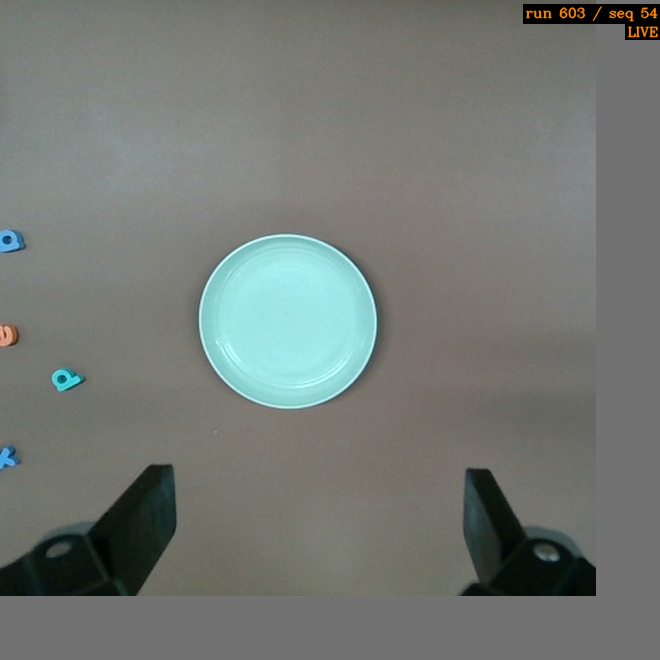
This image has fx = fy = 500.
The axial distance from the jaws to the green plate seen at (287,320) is 16.1 inches.
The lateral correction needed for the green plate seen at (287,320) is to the left.
